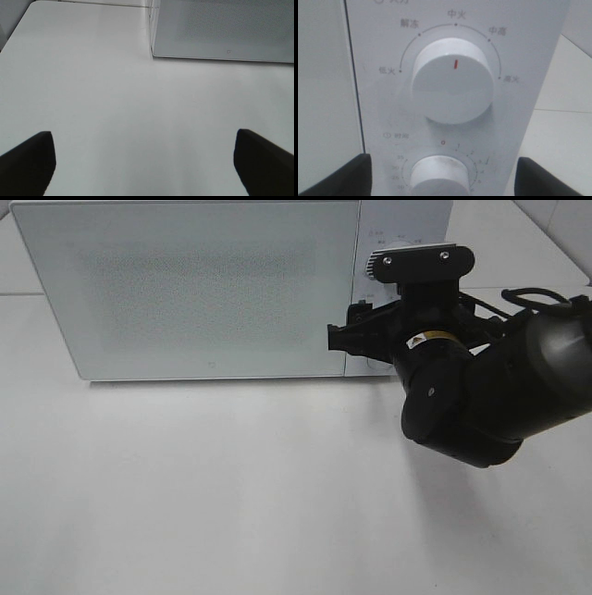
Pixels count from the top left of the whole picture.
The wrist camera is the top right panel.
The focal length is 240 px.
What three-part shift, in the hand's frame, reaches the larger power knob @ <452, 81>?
Right 0.2 cm, up 4.6 cm, forward 0.0 cm.
